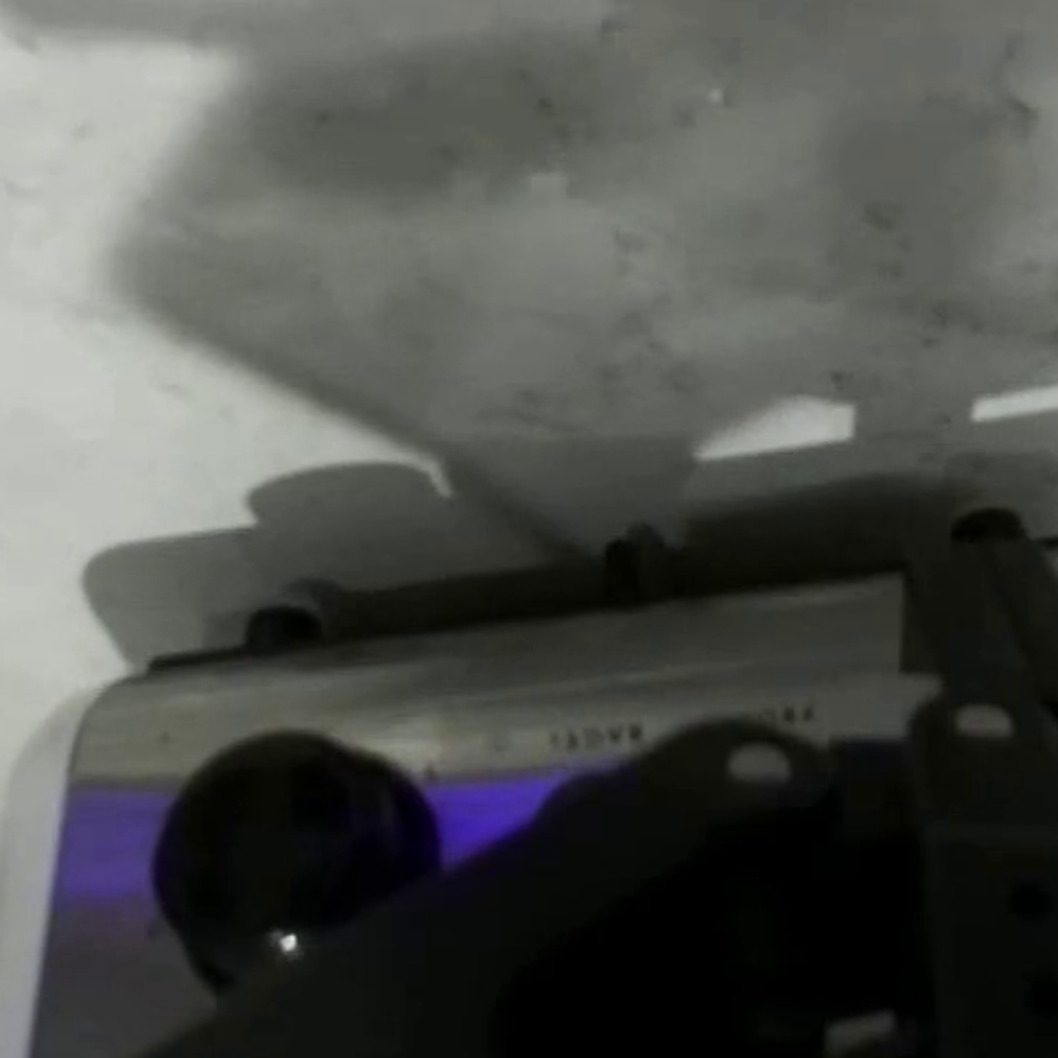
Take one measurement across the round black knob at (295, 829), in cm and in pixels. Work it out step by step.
Physical size ≈ 2.7 cm
Edge pixels: (161, 906), (400, 770)
Apparent size = √((400 − 161)² + (906 − 770)²) = 275 px
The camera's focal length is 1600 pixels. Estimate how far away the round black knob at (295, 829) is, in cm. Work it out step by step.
Depth = focal length × physical size / apparent size = 1600 × 2.7 / 275 = 15.7 cm
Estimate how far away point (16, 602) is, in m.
0.232
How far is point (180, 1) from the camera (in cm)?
14.6
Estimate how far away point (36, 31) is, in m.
0.148
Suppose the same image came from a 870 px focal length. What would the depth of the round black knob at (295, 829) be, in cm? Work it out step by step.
Depth = focal length × physical size / apparent size = 870 × 2.7 / 275 = 8.5 cm
